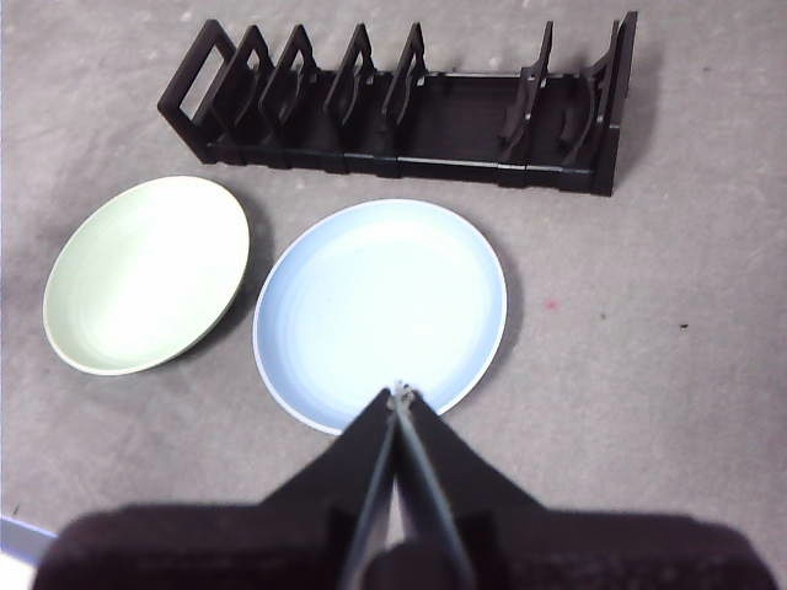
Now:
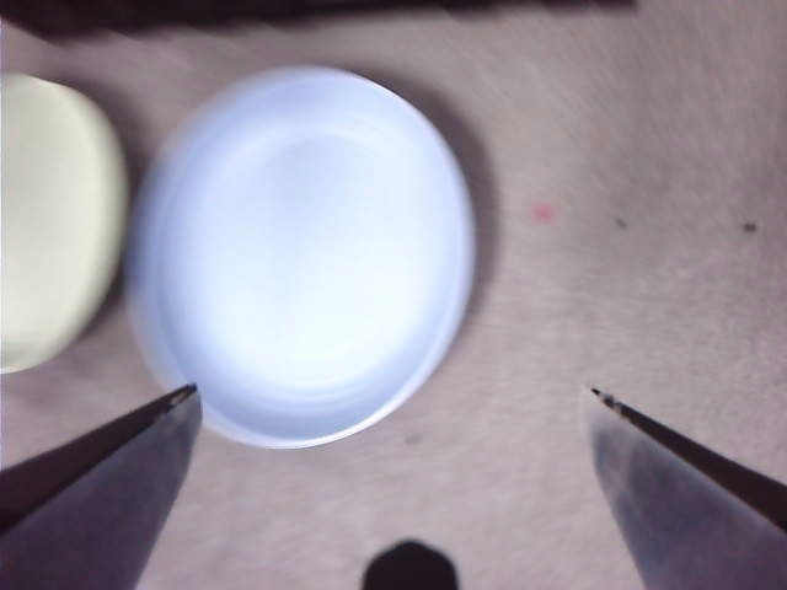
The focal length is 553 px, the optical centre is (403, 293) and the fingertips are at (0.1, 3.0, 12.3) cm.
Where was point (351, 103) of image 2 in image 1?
[430, 222]
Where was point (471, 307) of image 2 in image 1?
[500, 360]
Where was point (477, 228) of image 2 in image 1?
[508, 310]
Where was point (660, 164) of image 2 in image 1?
[628, 283]
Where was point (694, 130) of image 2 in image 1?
[648, 267]
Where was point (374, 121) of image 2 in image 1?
[443, 234]
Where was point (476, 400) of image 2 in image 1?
[498, 424]
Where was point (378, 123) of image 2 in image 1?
[446, 236]
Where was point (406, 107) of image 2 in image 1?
[468, 226]
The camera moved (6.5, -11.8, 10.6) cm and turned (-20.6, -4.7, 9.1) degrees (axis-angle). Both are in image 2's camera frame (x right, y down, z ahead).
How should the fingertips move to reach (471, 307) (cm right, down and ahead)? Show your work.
Same point in image 1: (500, 360)
Lens distortion: small
With the camera's turn undone = (500, 360) rotated by (20.6, 4.7, -9.1) degrees = (545, 137)
Shift in y = 137 - 307 = -170 px
Pixels from centre = 137 - 293 = -156 px
Depth = (focal length * move down - pixels from centre * move ahead) / shift = (553 * (-11.8) - (-156) * 10.6) / (-170) = (-6525.4 - (-1653.6)) / (-170) = -4871.8 / (-170) = 28.7 cm
Right of the camera = (x - centre x) * depth / focal length = (471 - 403) * 28.7 / 553 = 3.5 cm
Down from the camera = (y - centre y) * depth / focal length = (307 - 293) * 28.7 / 553 = 0.7 cm
From the fingertips = (right, down, depth) - fingertips = (3.5, 0.7, 28.7) - (0.1, 3.0, 12.3) = (3.4, -2.3, 16.4) cm
Would closing now pinch that exact spot? no
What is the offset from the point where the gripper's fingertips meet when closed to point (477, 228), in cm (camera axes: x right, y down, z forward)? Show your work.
Same point in image 1: (508, 310)
Lens distortion: small
With the camera's turn undone = (508, 310) rotated by (20.6, 4.7, -9.1) degrees = (549, 81)
Shift in y = 81 - 228 = -147 px
Pixels from centre = 81 - 293 = -212 px
Depth = (focal length * move down - pixels from centre * move ahead) / shift = (553 * (-11.8) - (-212) * 10.6) / (-147) = (-6525.4 - (-2247.2)) / (-147) = -4278.2 / (-147) = 29.1 cm
Right of the camera = (x - centre x) * depth / focal length = (477 - 403) * 29.1 / 553 = 3.9 cm
Down from the camera = (y - centre y) * depth / focal length = (228 - 293) * 29.1 / 553 = -3.4 cm
From the fingertips = (right, down, depth) - fingertips = (3.9, -3.4, 29.1) - (0.1, 3.0, 12.3) = (3.8, -6.4, 16.8) cm
Would closing now pinch that exact spot? no
